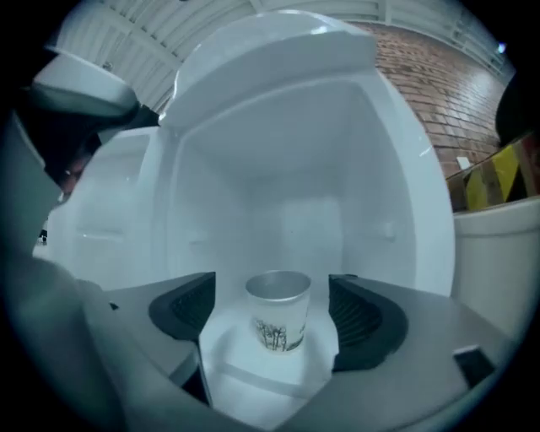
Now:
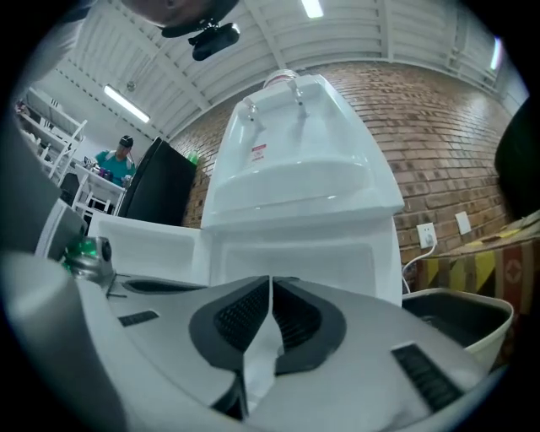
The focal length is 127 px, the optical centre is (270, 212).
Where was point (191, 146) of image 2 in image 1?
hidden
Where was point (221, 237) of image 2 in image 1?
[177, 129]
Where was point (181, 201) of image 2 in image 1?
hidden
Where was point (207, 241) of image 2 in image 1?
[161, 134]
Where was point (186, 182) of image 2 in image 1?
hidden
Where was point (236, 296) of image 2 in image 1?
on the gripper
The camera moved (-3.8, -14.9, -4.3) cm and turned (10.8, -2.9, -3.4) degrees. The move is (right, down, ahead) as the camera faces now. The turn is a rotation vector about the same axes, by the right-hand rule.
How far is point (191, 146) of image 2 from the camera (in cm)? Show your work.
In image 1: hidden, so can't triangulate
Estimated depth ≈ 125.6 cm
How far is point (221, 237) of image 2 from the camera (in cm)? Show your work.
In image 1: (177, 129)
Lens distortion: too large to triangulate
Estimated depth ≈ 21.9 cm
